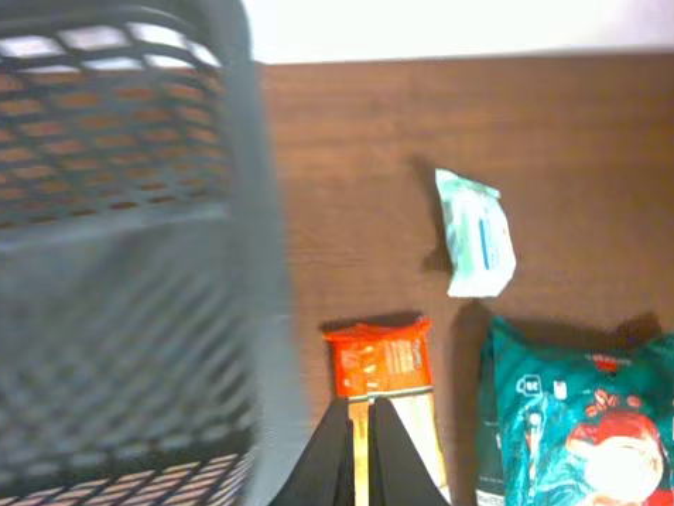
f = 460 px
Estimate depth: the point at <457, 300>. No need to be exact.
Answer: 18 inches
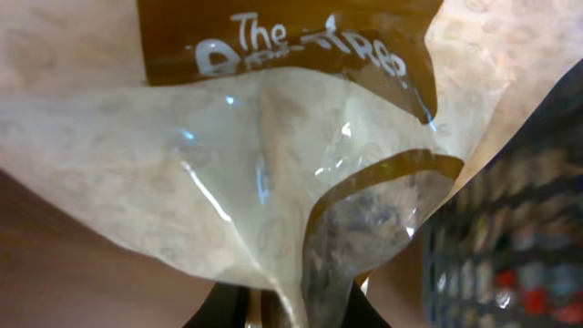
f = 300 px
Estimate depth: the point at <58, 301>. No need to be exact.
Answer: 13 inches
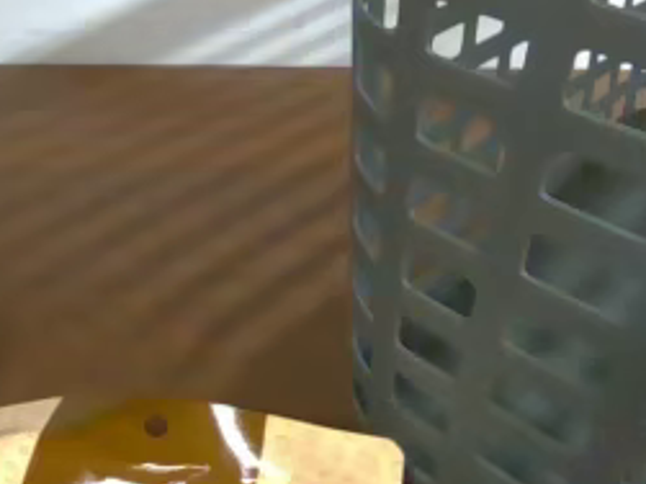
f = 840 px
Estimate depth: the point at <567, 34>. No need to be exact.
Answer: 6 inches
